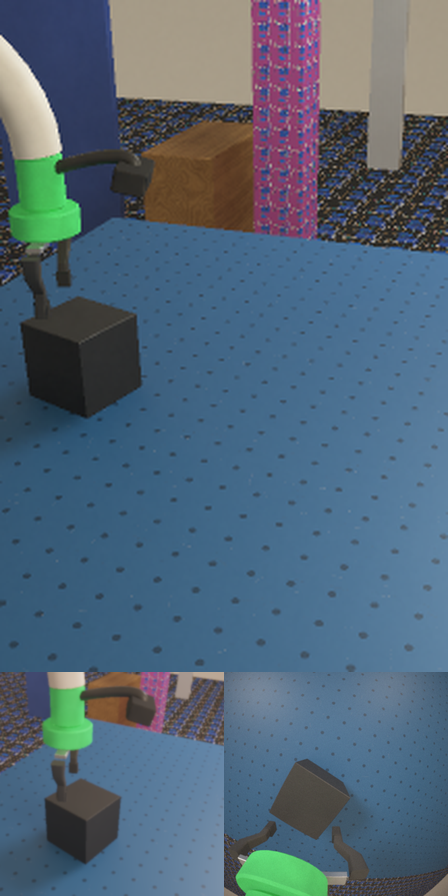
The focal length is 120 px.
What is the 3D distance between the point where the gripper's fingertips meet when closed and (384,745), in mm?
227

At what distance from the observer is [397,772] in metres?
0.259

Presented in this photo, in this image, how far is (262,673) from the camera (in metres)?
0.173

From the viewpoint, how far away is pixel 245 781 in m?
0.243

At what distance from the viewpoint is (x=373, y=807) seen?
0.911 ft

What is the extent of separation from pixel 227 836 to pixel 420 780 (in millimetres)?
1904

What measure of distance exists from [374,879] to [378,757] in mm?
1868

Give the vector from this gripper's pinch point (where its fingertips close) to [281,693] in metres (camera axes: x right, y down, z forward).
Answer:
(-0.070, -0.264, 0.042)

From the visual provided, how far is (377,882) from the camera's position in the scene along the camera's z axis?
4.468ft

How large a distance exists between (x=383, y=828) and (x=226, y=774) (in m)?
0.455

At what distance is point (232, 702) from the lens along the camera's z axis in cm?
18.3

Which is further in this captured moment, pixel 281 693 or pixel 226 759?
pixel 226 759

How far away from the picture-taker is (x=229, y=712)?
0.191 metres

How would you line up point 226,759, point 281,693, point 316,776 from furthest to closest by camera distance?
point 226,759 → point 281,693 → point 316,776

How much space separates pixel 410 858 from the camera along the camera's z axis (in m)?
0.351

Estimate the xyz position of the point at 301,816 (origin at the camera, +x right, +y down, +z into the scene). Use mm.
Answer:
(-51, 49, 171)

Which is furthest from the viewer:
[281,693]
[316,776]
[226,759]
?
[226,759]

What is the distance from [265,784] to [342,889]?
1946 mm

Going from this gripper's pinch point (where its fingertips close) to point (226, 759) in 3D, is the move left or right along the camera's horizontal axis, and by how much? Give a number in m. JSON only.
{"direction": "left", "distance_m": 0.240}

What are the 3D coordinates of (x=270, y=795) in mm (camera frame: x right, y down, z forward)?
(-153, 27, 255)

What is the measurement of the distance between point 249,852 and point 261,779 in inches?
60.19

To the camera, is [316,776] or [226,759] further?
[226,759]

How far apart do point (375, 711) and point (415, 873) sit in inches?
26.97

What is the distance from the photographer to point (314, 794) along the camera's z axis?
16.4 centimetres

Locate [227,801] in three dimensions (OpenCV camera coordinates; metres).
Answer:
(-0.315, 0.050, 0.252)
